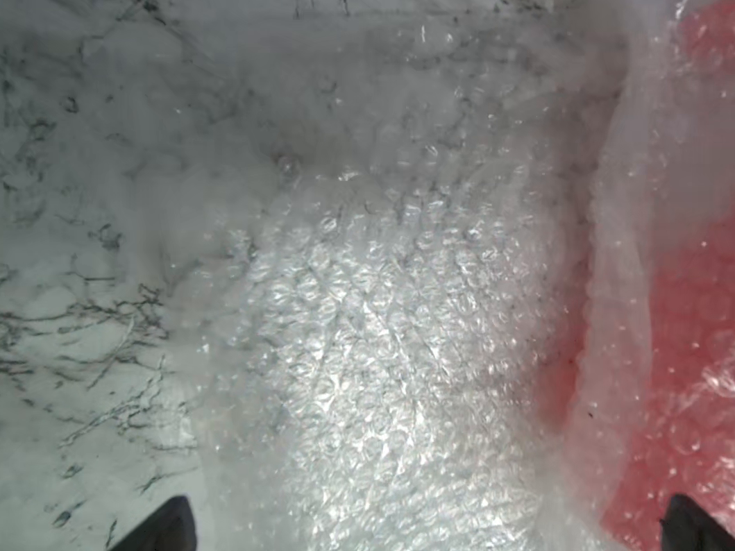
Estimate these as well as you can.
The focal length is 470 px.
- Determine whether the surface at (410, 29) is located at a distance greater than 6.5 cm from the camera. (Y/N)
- Y
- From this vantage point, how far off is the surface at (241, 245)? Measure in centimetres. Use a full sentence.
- From the viewpoint of this photo, the surface at (241, 245) is 16.4 cm away.
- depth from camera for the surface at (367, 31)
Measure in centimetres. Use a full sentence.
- The distance between the lens and the surface at (367, 31) is 15.5 cm.
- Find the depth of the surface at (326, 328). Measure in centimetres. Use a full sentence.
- The image puts the surface at (326, 328) at a depth of 17.6 cm.
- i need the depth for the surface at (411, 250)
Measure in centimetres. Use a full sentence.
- The surface at (411, 250) appears at a camera distance of 17.6 cm.
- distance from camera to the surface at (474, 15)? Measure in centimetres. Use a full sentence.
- The distance between the lens and the surface at (474, 15) is 16.0 cm.
